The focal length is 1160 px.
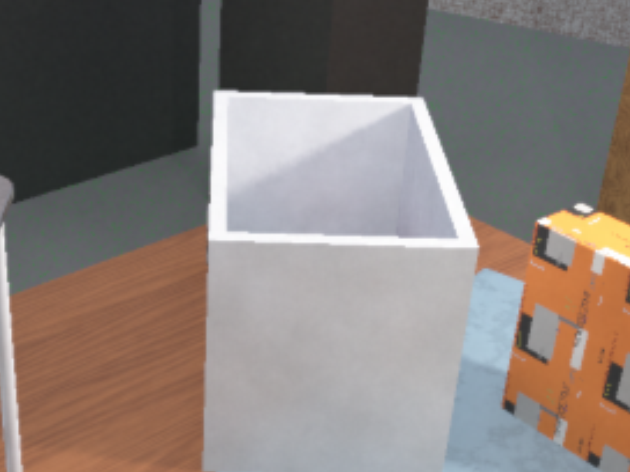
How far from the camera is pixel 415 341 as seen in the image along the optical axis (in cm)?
90.6

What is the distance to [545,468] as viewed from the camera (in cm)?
99.4

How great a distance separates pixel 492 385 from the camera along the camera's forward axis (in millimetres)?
1099

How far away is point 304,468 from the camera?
0.959 m

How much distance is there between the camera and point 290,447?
0.948 metres

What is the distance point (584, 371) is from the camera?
0.980 meters

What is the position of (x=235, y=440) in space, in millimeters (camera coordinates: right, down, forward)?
(-65, 168, 942)

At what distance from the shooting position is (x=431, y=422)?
944 millimetres

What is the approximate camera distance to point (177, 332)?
1.141m

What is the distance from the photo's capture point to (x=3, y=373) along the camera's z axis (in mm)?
792
